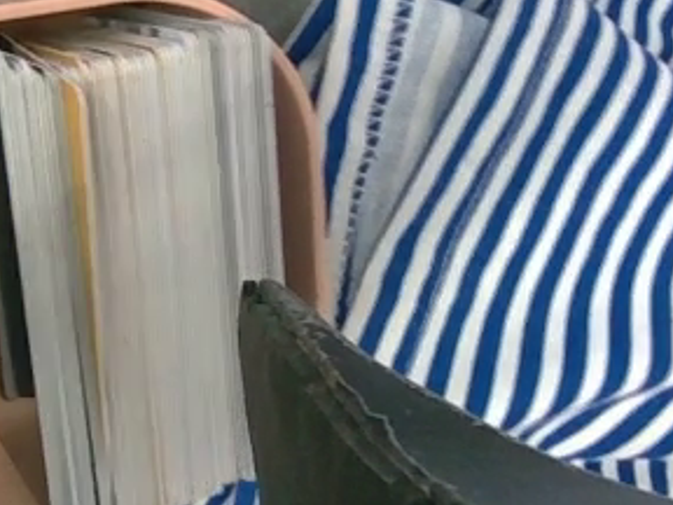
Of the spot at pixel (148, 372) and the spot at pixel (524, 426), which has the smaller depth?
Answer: spot at pixel (148, 372)
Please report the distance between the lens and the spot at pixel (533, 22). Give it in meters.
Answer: 0.227
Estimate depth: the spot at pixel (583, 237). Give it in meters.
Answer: 0.252
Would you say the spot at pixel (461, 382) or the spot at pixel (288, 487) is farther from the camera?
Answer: spot at pixel (461, 382)
